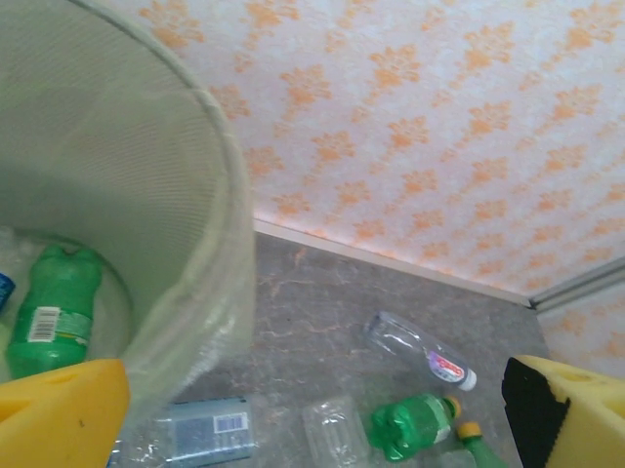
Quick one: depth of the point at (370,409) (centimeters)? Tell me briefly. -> Approximately 50.4 centimeters.
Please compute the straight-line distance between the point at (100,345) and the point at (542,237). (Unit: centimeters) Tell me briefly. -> Approximately 68.8 centimeters.
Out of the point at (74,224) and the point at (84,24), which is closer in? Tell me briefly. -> Looks like the point at (84,24).
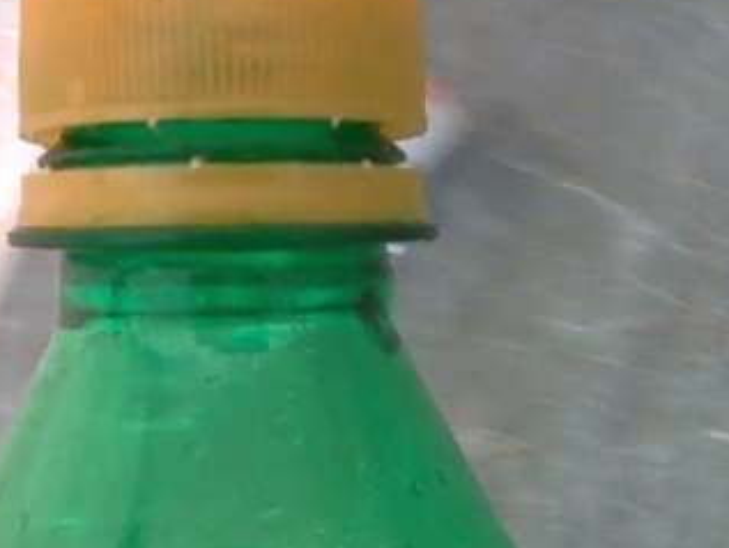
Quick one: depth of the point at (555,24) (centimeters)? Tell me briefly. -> Approximately 23.3 centimeters.
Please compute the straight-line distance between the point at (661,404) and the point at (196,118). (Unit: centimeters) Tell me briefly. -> Approximately 16.2 centimeters.
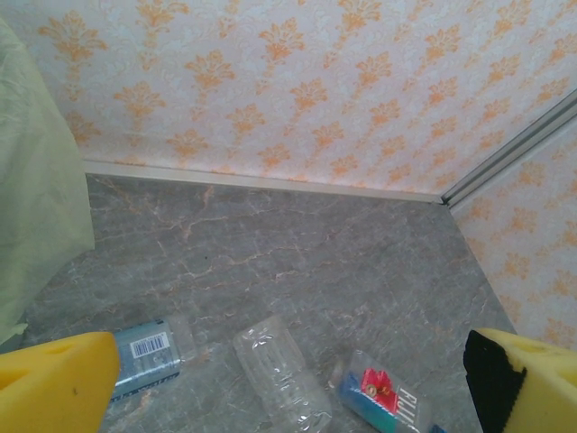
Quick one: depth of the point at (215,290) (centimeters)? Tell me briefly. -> Approximately 44.7 centimeters.
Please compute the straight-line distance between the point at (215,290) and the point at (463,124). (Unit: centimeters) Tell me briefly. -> Approximately 52.3 centimeters.
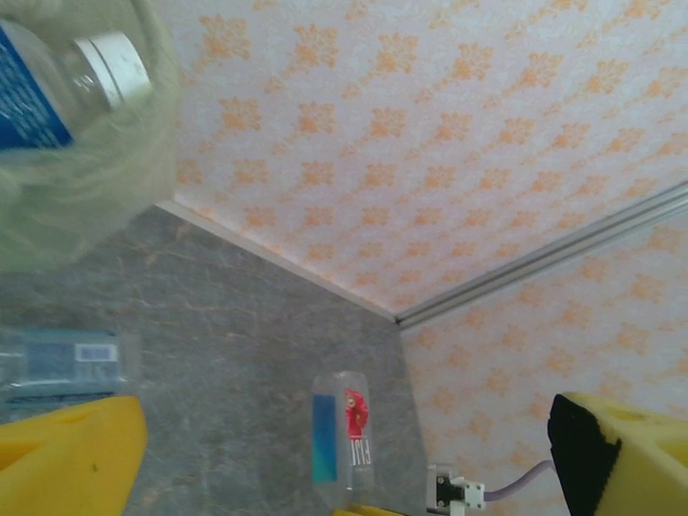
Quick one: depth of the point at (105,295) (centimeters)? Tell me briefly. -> Approximately 44.8 centimeters.
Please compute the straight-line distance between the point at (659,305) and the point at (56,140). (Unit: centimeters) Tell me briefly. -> Approximately 86.5 centimeters.
